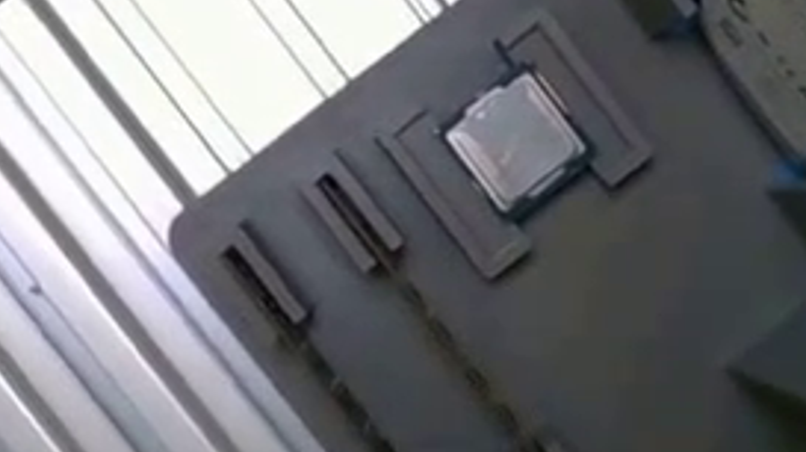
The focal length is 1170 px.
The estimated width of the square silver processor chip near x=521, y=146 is 0.03 metres.
